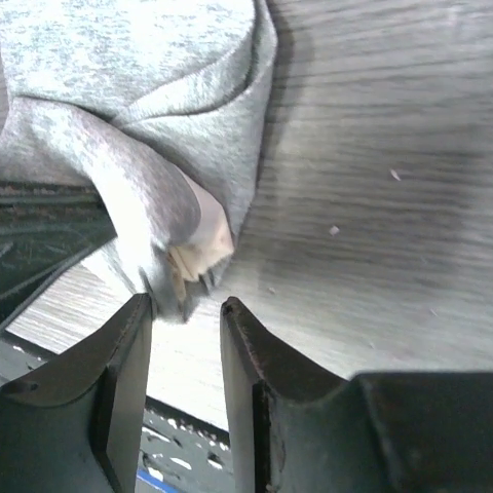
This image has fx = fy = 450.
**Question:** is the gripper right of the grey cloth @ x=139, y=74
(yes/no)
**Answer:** yes

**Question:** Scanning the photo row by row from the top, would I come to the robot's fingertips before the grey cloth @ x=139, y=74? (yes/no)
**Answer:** no

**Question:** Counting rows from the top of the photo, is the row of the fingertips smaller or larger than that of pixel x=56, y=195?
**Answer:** larger

